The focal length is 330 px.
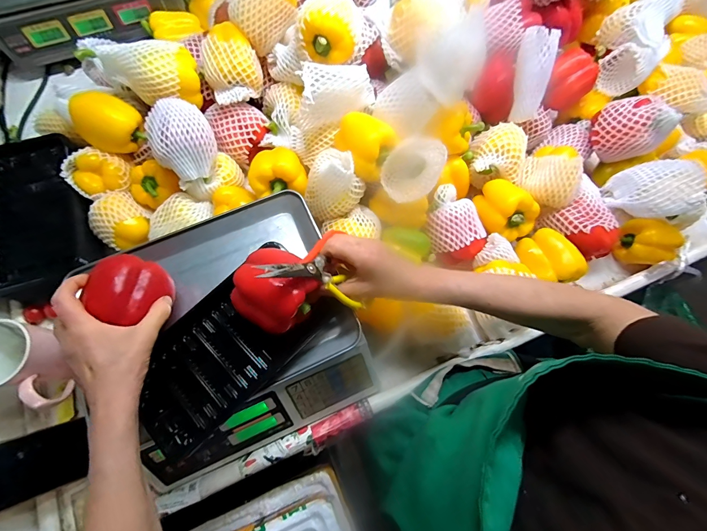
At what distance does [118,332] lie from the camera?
0.33m

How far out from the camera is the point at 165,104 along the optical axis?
0.46 meters

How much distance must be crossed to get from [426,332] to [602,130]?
0.45 m

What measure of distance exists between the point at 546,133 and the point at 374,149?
0.36 metres

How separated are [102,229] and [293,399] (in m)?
0.39

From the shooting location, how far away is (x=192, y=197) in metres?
0.52

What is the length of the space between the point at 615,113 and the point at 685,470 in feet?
1.87

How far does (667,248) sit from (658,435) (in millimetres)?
512

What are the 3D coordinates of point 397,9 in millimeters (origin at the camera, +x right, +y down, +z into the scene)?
(66, -382, 487)

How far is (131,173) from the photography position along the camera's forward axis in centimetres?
52.3

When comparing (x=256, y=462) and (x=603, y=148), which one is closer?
(x=256, y=462)

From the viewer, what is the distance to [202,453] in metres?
0.44

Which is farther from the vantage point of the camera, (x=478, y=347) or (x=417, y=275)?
(x=478, y=347)

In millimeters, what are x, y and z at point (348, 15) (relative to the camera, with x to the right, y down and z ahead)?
(-7, -381, 497)

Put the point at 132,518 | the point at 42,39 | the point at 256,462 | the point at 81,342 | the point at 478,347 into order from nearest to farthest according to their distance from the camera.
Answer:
the point at 132,518 < the point at 81,342 < the point at 256,462 < the point at 478,347 < the point at 42,39

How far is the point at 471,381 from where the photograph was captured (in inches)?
16.84

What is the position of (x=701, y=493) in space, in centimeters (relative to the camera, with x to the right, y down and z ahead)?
(16.3, 10.7, 15.3)

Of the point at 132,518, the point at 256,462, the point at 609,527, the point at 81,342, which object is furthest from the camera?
the point at 256,462

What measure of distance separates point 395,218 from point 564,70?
38.0 centimetres

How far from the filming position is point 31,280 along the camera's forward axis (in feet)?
1.65

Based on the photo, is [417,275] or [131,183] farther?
[131,183]

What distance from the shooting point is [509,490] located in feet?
0.64

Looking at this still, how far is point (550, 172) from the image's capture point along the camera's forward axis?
0.52 meters
